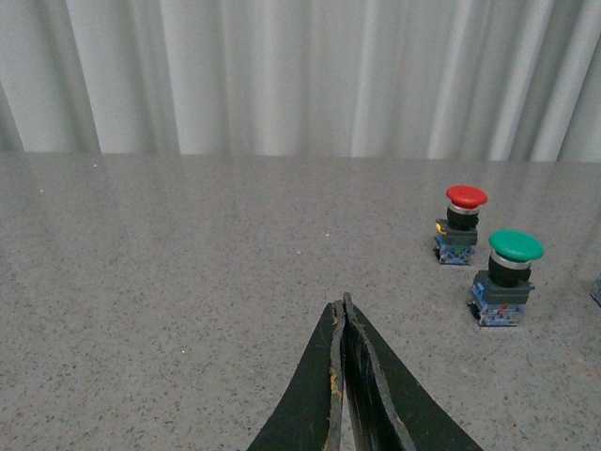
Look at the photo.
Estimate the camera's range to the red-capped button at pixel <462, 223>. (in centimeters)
Looks like 36.6 centimeters.
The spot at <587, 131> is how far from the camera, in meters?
I'd say 0.669 meters.
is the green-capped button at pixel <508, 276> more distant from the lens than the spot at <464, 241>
No.
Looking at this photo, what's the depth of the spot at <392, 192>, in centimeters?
The spot at <392, 192> sits about 55.2 centimeters away.
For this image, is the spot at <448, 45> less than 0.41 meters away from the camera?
No.
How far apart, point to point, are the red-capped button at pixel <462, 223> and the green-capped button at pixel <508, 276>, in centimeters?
~8.9 centimeters
